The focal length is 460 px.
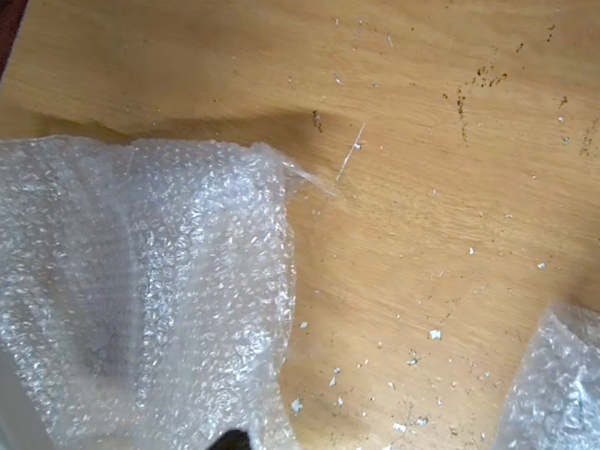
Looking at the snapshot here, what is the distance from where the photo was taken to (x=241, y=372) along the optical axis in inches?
12.64

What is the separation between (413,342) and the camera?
0.304m

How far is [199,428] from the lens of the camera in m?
0.331

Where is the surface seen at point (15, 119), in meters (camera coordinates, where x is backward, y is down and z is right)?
(-0.582, -0.106, -0.280)

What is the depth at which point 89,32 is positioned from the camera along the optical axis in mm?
533

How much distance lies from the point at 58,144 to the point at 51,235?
0.076 m

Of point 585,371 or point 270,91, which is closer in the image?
point 585,371

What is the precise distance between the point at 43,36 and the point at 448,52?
454 millimetres

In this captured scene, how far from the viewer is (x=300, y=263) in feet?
1.184

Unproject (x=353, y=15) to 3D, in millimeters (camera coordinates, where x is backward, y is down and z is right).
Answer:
(-357, -155, 44)

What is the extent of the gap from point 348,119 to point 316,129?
2.9 cm

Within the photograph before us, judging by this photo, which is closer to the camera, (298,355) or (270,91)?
(298,355)

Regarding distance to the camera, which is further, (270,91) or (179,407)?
(270,91)

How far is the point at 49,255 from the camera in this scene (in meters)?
0.481

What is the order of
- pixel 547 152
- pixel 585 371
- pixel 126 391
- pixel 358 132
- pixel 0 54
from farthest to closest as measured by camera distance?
pixel 0 54, pixel 126 391, pixel 358 132, pixel 547 152, pixel 585 371

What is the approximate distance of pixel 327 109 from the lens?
36.1 cm

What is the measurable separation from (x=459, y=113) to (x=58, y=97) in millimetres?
423

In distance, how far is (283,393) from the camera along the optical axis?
35.8 cm

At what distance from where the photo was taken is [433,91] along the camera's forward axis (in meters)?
0.311

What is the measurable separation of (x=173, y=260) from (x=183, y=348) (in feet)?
0.197

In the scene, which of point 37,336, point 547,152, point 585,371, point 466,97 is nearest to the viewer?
point 585,371

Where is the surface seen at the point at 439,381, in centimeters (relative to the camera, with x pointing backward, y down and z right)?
(-29.1, 9.5, 9.1)

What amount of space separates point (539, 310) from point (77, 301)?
0.386m
